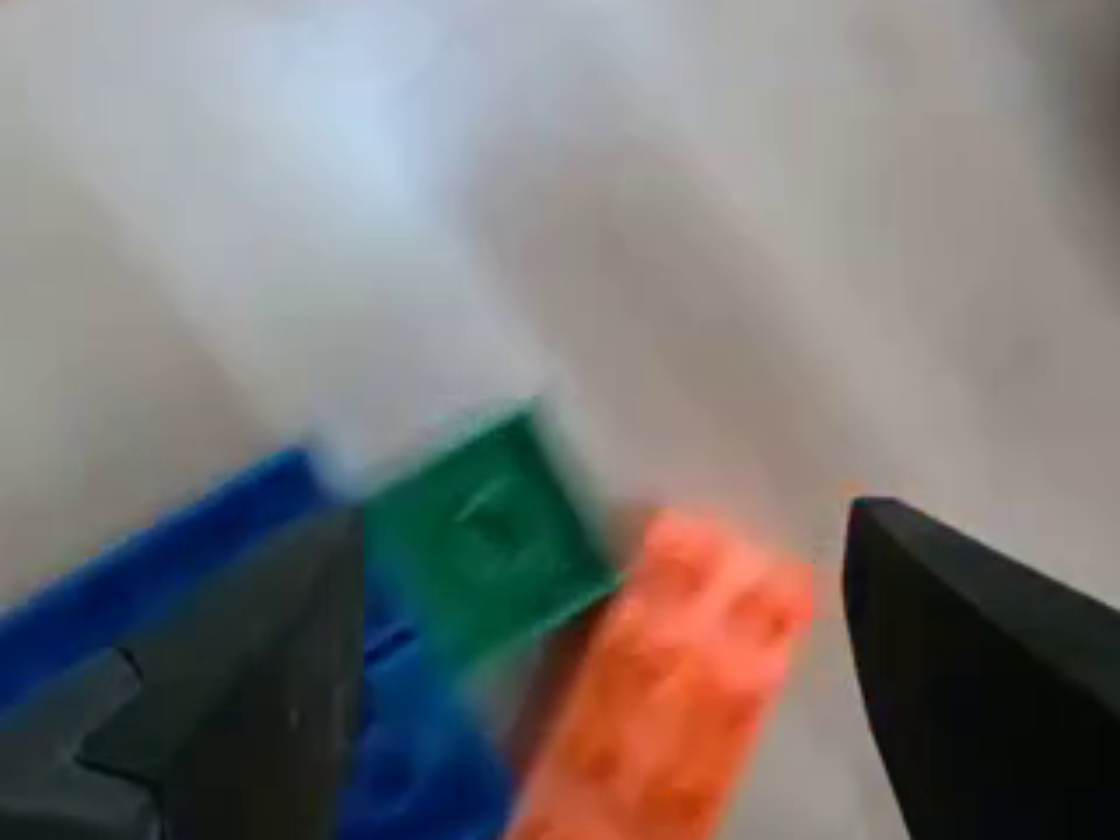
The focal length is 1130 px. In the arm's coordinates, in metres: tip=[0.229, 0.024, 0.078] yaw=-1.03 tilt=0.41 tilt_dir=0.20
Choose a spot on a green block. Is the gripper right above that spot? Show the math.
Green block: at (484, 530)
Going straight down, the gripper lands at: (493, 495)
Error right in the image ~ -0.001 m
Error up in the image ~ -0.005 m
Image right, in the arm's axes = (cos(yaw), sin(yaw)) = (cos(-1.03), sin(-1.03)) = (0.515, -0.857)
Image up, in the arm's axes = (-sin(yaw), cos(yaw)) = (0.857, 0.515)
Move = error right * image right + error up * image up = -0.001 * (0.515, -0.857) + (-0.005) * (0.857, 0.515) = (-0.005, -0.002) m
Target = tip + move = (0.229, 0.024) + (-0.005, -0.002) = (0.224, 0.022) m
Length of the move = sqrt((-0.005)**2 + (-0.002)**2) = 0.005 m
Lined up (within 0.02 m)? 0.005 < 0.02, so yes
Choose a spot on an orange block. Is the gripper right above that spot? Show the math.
Orange block: at (659, 712)
Going straight down, the gripper lands at: (493, 495)
Error right in the image ~ 0.026 m
Error up in the image ~ -0.034 m
Image right, in the arm's axes = (cos(yaw), sin(yaw)) = (cos(-1.03), sin(-1.03)) = (0.515, -0.857)
Image up, in the arm's axes = (-sin(yaw), cos(yaw)) = (0.857, 0.515)
Move = error right * image right + error up * image up = 0.026 * (0.515, -0.857) + (-0.034) * (0.857, 0.515) = (-0.016, -0.040) m
Target = tip + move = (0.229, 0.024) + (-0.016, -0.040) = (0.213, -0.016) m
Length of the move = sqrt((-0.016)**2 + (-0.040)**2) = 0.043 m
Lined up (within 0.02 m)? 0.043 >= 0.02, so no
